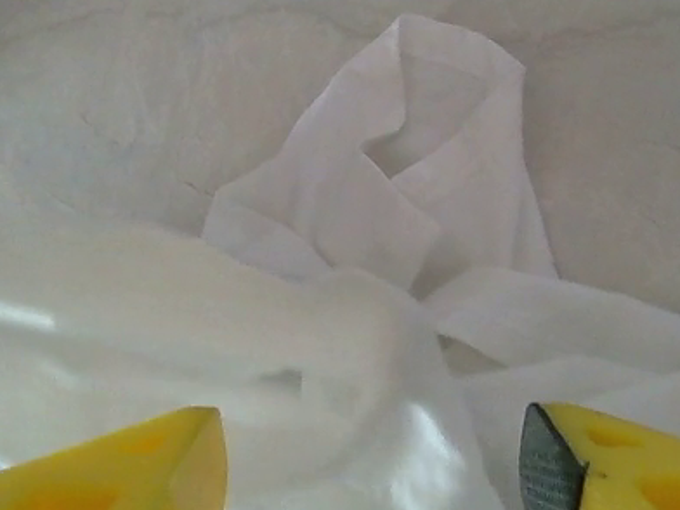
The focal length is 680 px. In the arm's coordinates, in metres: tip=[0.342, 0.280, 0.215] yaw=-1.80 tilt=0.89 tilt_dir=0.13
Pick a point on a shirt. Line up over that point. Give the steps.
Shirt: pixel (424, 139)
Going straight down, the gripper lands at: (580, 435)
Error right in the image: about -0.057 m
Error up in the image: about 0.135 m
Image right, in the arm's axes = (cos(yaw), sin(yaw)) = (cos(-1.80), sin(-1.80)) = (-0.227, -0.974)
Image up, in the arm's axes = (-sin(yaw), cos(yaw)) = (0.974, -0.227)
Move = error right * image right + error up * image up = -0.057 * (-0.227, -0.974) + 0.135 * (0.974, -0.227) = (0.144, 0.025) m
New position = tip + move = (0.342, 0.280) + (0.144, 0.025) = (0.486, 0.305) m
Distance to move = sqrt(0.144^2 + 0.025^2) = 0.146 m
Already lined up (within 0.02 m)? 0.146 >= 0.02, so no
